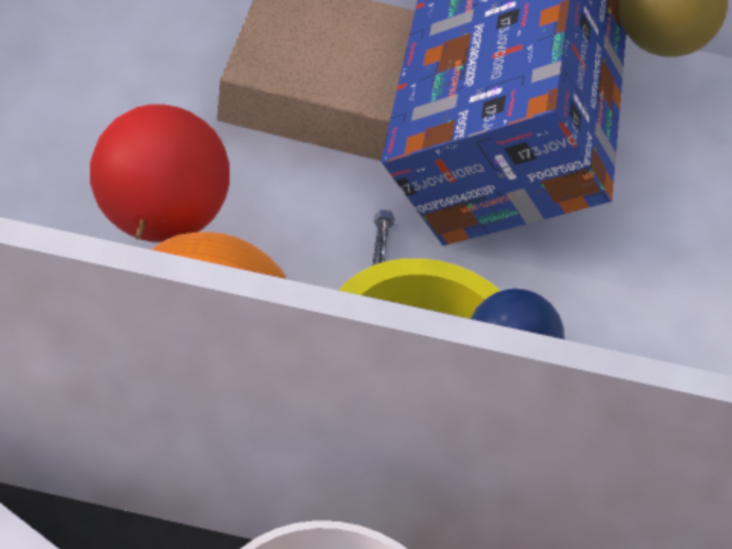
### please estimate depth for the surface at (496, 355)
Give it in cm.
~51.6 centimetres

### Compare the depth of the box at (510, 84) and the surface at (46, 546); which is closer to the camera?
the surface at (46, 546)

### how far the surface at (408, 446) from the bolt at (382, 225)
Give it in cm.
~21.2 centimetres

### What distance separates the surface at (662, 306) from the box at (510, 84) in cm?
~14.5 centimetres

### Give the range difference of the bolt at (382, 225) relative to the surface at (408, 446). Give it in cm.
~19.1 centimetres

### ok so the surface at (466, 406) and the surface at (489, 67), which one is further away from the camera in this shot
the surface at (489, 67)

